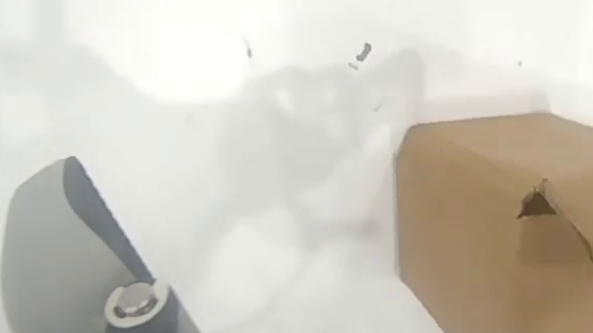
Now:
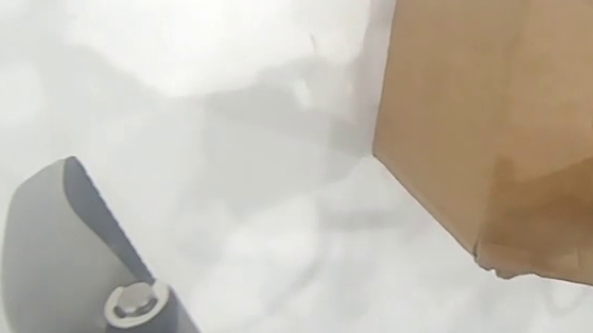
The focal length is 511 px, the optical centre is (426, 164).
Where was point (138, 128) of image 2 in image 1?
[199, 255]
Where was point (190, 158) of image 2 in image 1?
[236, 278]
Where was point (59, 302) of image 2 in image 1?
on the gripper
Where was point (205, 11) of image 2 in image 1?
[263, 168]
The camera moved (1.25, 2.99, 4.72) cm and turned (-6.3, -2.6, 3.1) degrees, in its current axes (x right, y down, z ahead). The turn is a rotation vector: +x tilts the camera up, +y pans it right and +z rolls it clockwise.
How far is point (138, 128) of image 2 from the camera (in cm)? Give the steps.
Match in image 1: (199, 255)
Lens distortion: small
Corrected for the turn = (199, 255) rotated by (6.3, 2.6, -3.1) degrees = (233, 208)
Shift in x = 233 - 138 = 95 px
Pixels from centre = 233 - 426 = -193 px
Depth = (focal length * move right - pixels from centre * move ahead) / shift = (511 * 1.25 - (-193) * 4.72) / 95 = (638.75 - (-910.96)) / 95 = 1549.71 / 95 = 16.3 cm
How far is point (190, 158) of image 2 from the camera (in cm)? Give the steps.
Match in image 1: (236, 278)
Lens distortion: small
Corrected for the turn = (236, 278) rotated by (6.3, 2.6, -3.1) degrees = (270, 228)
Shift in x = 270 - 190 = 80 px
Pixels from centre = 270 - 426 = -156 px
Depth = (focal length * move right - pixels from centre * move ahead) / shift = (511 * 1.25 - (-156) * 4.72) / 80 = (638.75 - (-736.32)) / 80 = 1375.07 / 80 = 17.2 cm
